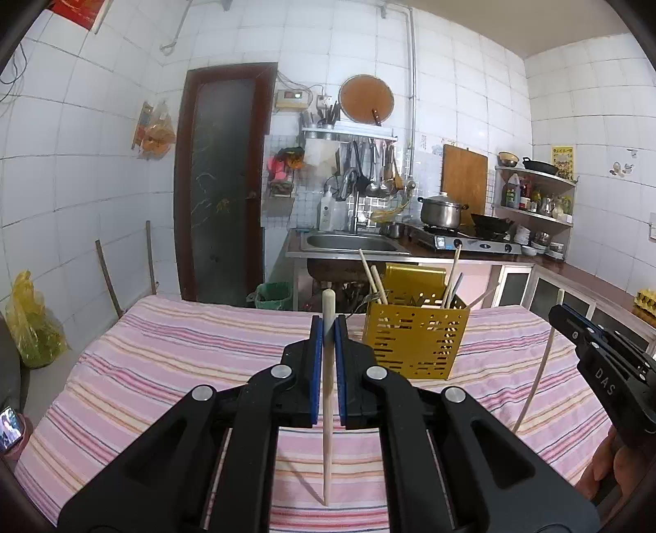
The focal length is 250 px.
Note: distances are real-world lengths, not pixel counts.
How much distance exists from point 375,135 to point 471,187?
83.9 cm

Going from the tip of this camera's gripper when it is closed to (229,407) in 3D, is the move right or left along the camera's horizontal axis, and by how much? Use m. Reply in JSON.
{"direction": "left", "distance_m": 0.029}

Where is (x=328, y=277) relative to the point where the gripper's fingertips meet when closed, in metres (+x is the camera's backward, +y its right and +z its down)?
(-1.091, 0.003, 0.043)

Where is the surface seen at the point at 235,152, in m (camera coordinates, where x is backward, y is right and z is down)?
(-1.449, -0.592, -0.700)

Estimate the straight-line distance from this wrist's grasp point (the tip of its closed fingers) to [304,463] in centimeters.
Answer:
20.6

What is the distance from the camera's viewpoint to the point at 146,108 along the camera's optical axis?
1137 mm

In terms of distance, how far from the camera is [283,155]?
1400 mm

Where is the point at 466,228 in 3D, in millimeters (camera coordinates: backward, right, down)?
(-1556, 959, -230)

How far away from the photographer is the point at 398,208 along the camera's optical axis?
1612 mm

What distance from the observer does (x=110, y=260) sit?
41.93 inches

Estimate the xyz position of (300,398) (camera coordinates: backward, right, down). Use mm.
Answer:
(-66, -8, 40)

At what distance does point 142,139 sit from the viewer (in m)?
1.179

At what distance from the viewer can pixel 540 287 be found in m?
1.194

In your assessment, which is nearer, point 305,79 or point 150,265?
point 305,79

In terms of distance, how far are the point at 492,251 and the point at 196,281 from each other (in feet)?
6.494

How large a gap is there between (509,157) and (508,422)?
6.622ft

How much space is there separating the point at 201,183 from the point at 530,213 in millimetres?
2363

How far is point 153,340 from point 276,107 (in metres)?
1.503

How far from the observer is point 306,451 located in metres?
0.229

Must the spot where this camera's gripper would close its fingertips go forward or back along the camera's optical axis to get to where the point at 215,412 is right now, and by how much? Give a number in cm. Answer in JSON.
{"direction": "back", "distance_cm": 7.4}

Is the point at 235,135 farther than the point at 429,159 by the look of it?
No

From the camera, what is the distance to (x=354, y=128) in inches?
56.03

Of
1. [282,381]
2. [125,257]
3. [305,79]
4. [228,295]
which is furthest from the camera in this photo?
[228,295]

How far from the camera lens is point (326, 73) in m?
1.335

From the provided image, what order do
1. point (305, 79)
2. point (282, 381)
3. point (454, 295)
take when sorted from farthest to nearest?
point (305, 79) → point (454, 295) → point (282, 381)

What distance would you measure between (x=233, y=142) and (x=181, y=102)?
53.8 cm

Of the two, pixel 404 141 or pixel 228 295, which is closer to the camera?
pixel 404 141
